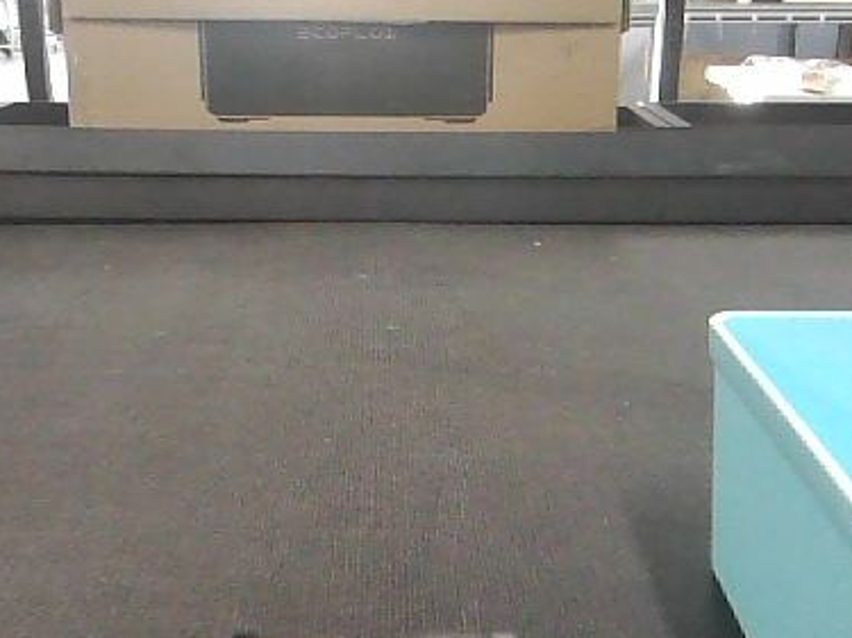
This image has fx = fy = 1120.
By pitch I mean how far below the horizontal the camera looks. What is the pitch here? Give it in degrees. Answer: 18°
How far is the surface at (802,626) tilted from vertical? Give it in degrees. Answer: 5°
